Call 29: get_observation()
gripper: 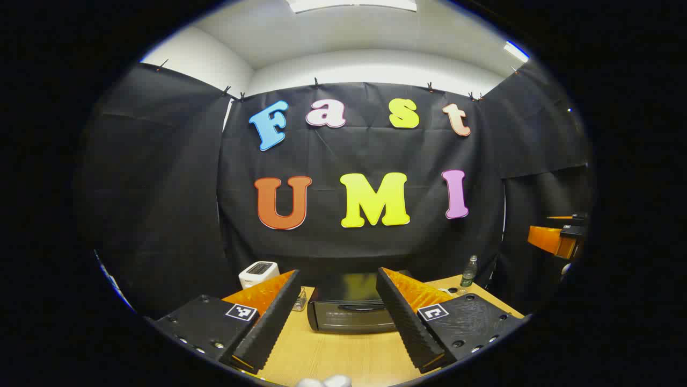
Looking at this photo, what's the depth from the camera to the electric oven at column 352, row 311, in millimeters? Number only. 327
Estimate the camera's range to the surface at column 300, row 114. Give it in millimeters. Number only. 838
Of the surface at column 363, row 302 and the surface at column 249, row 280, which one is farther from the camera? surface at column 249, row 280
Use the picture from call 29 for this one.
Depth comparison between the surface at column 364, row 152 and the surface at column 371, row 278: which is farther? surface at column 364, row 152
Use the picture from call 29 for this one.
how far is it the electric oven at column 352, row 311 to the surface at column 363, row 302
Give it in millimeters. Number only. 40
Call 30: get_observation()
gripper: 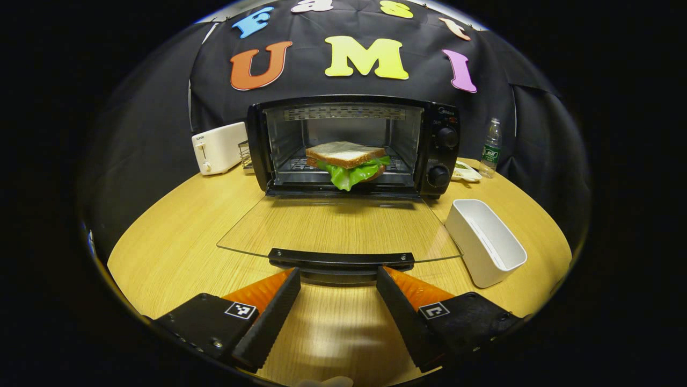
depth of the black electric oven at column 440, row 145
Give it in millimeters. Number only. 208
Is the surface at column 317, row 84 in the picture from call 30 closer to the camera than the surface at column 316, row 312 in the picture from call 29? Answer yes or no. no
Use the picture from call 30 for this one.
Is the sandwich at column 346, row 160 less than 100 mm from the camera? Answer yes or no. no
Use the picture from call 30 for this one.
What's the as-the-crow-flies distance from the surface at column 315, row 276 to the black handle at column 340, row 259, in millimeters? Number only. 31
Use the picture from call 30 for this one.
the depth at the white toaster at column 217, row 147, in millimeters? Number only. 365
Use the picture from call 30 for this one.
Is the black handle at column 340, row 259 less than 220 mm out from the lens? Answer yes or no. yes
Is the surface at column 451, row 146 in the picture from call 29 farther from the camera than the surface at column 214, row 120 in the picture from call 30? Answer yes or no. yes
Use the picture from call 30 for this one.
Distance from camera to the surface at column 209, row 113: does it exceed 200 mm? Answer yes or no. yes
